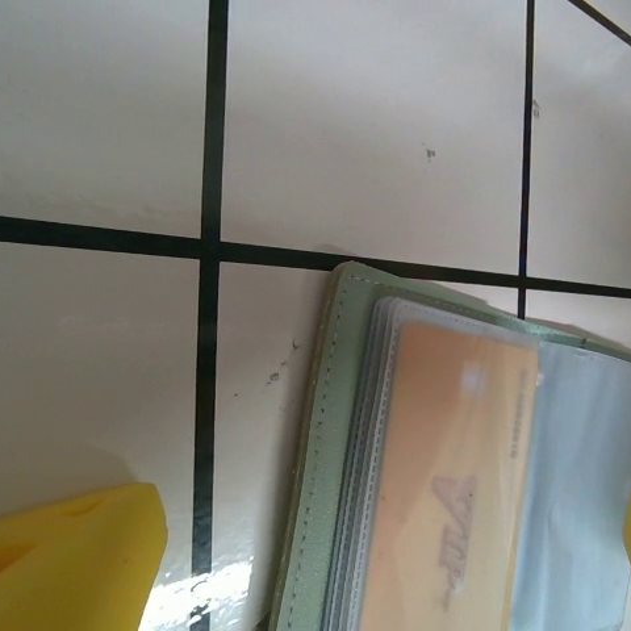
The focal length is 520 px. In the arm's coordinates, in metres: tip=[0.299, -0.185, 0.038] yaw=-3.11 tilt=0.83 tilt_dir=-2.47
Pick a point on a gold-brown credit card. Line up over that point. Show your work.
Gold-brown credit card: at (450, 492)
Where the gripper would land: (307, 471)
Offset right in the image ≈ 0.037 m
Offset up in the image ≈ -0.010 m
Image right, in the arm's axes = (cos(yaw), sin(yaw)) = (cos(-3.11), sin(-3.11)) = (-1.000, -0.032)
Image up, in the arm's axes = (-sin(yaw), cos(yaw)) = (0.032, -1.000)
Move = offset right · image right + offset up · image up = 0.037 · (-1.000, -0.032) + (-0.010) · (0.032, -1.000) = (-0.037, 0.009) m
Target = tip + move = (0.299, -0.185) + (-0.037, 0.009) = (0.262, -0.176) m
Distance to move = √((-0.037)² + 0.009²) = 0.038 m
Lined up to begin with (within 0.02 m)? 0.038 ≥ 0.02, so no
